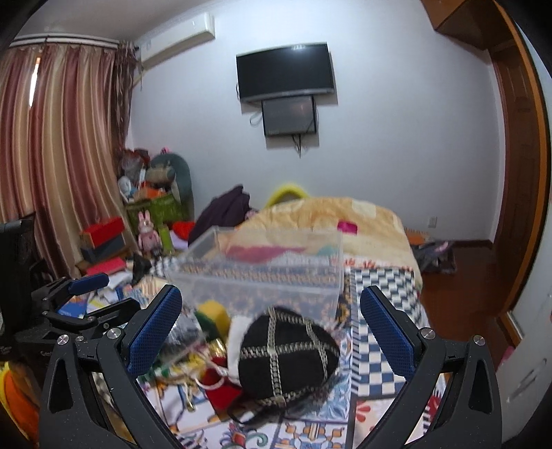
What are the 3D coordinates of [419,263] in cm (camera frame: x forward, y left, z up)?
(124.5, -106.8, -24.0)

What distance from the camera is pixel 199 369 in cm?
19.8

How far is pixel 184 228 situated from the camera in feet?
4.105

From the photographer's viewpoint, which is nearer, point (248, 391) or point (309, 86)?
point (248, 391)

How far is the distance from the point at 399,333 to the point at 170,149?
2186 millimetres

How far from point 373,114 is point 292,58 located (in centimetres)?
74.4

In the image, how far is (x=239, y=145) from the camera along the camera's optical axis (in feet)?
5.479

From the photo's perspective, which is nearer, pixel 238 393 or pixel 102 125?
pixel 238 393

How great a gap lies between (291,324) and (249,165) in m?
1.642

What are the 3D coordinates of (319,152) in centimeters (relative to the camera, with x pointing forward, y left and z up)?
(154.0, -38.4, 58.7)

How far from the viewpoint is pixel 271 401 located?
13.8 centimetres

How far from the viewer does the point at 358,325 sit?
0.256 metres

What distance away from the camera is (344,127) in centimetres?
141.3

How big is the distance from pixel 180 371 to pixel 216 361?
0.053 meters

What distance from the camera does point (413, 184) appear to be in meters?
1.420

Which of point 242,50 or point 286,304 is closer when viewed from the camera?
point 286,304

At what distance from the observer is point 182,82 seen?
154.1 cm

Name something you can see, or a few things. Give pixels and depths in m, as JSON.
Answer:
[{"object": "beige quilt", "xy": [331, 221], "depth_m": 0.852}, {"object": "sponge", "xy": [214, 316], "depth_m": 0.228}]
